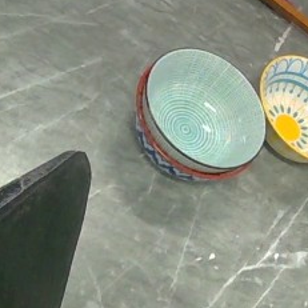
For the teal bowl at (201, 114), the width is 111 mm.
